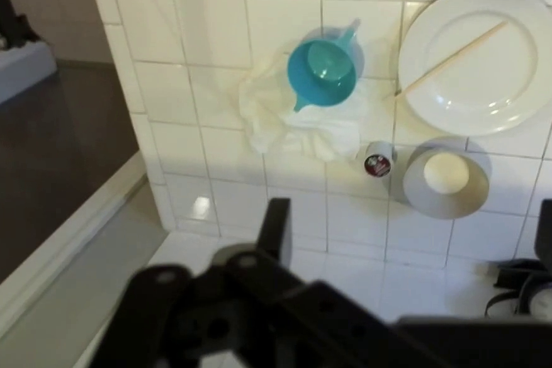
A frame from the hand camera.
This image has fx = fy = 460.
So which one is bigger in real life, the turquoise cup located at (323,72) or the white plate located at (483,95)? The white plate
Measured against the turquoise cup located at (323,72), does the thin stick located at (494,29) sit left or right in the frame? Right
Picture-wise, does getting the white plate located at (483,95) to the thin stick located at (494,29) require moving it down or up? Up
Getting the white plate located at (483,95) to the turquoise cup located at (323,72) means moving it which way on screen, right or left? Left
